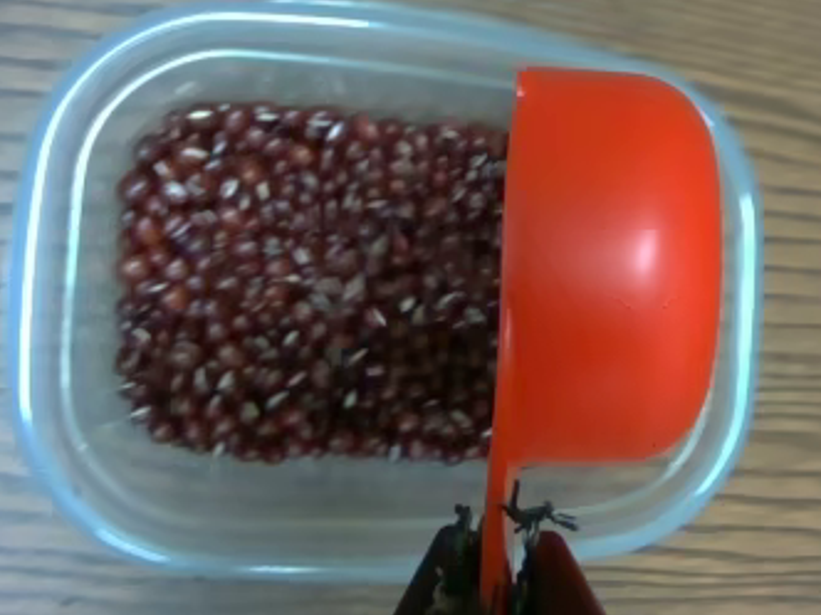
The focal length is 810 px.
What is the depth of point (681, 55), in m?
0.270
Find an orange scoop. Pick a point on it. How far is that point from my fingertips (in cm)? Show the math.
Where the fingertips would meet: pixel (519, 570), depth ≈ 9.5 cm
Orange scoop: pixel (612, 176), depth ≈ 10.3 cm
Forward = object depth − fingertip depth = 10.3 − 9.5 = 0.8 cm
Right of the fingertips ≈ 1.2 cm
Down from the fingertips ≈ -4.7 cm
Straight-line distance = √(forward² + right² + down²) = √(0.8² + 1.2² + (-4.7)²) = 4.9 cm
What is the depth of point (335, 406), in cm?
20.8
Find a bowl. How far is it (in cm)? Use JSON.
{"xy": [315, 517], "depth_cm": 22.4}
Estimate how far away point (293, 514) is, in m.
0.220
